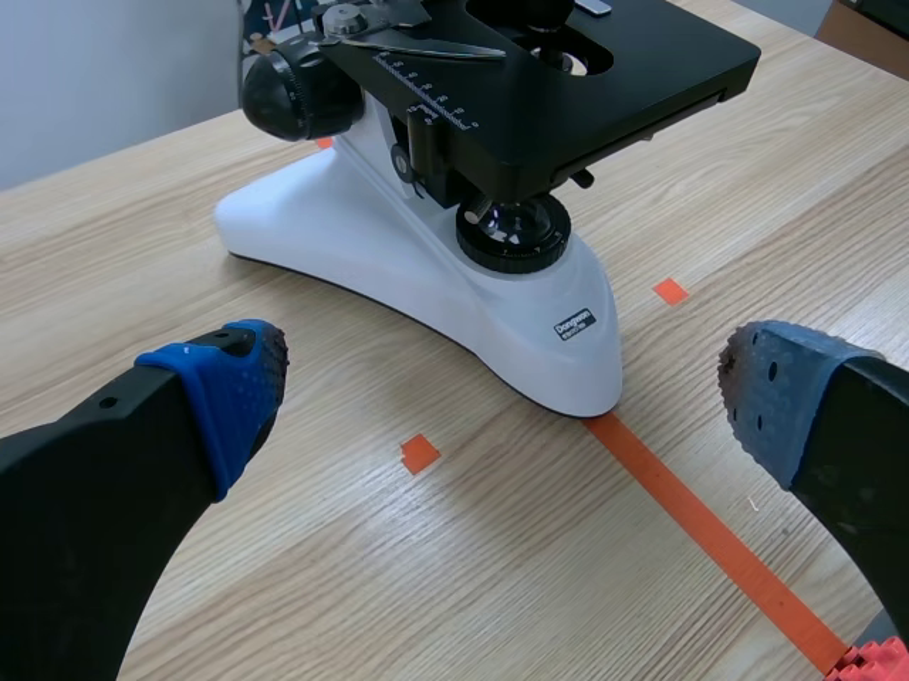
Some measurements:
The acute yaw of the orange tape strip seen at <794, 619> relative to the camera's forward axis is 37°.
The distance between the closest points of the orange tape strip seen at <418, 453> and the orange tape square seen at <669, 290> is 19.6 cm.
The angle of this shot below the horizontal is 53°.
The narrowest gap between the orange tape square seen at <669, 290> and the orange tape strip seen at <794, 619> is 10.8 cm.
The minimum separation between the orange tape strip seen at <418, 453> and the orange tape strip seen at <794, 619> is 8.9 cm.
